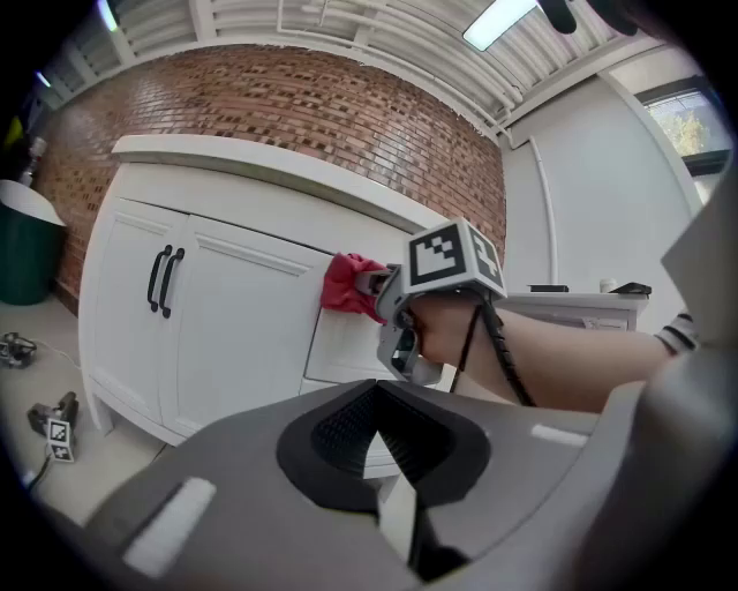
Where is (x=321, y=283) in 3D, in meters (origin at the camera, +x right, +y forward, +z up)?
(-0.089, 0.308, 0.019)

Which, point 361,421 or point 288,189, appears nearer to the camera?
point 361,421

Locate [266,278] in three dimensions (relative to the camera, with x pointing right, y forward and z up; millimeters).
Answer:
(-183, 280, 27)

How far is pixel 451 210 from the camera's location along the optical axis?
1.046 meters

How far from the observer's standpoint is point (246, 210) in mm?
263

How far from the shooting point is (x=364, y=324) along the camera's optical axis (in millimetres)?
336

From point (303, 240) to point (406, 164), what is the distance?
39.77 inches

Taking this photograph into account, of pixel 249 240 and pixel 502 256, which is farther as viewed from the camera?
pixel 502 256

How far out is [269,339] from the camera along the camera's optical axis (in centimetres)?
28.3

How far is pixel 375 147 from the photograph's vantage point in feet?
2.807

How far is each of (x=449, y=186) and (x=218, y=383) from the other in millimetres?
1480

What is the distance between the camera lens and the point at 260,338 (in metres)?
0.278

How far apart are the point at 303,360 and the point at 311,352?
0.022m

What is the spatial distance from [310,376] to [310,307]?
0.135 meters

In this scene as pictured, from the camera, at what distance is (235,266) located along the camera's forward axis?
0.262 meters

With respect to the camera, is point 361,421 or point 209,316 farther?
point 209,316

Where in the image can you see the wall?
(287, 103)

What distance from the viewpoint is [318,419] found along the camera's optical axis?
6.0 cm
